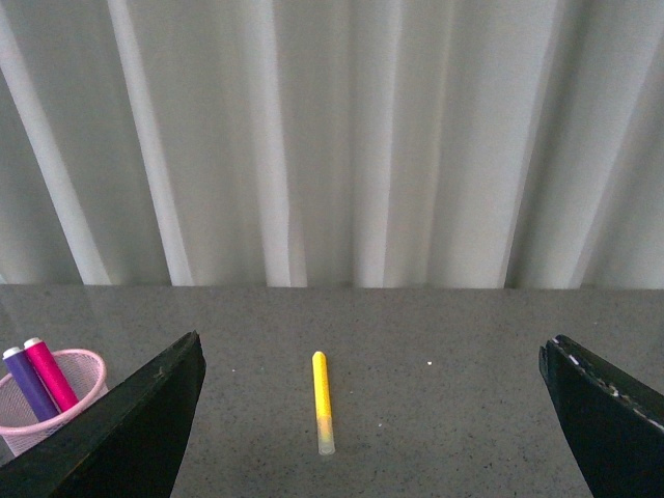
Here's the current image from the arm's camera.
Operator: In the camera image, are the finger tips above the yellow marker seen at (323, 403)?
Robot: yes
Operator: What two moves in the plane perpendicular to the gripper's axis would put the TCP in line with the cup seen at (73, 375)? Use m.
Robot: 0.255 to the left, 0.225 down
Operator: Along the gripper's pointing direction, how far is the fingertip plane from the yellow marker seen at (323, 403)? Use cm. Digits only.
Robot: 22.0
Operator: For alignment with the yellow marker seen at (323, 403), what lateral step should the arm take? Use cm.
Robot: 1.8 to the left
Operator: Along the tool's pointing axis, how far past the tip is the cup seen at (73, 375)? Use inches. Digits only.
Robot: 8.0
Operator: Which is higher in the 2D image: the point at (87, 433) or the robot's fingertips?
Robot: the robot's fingertips
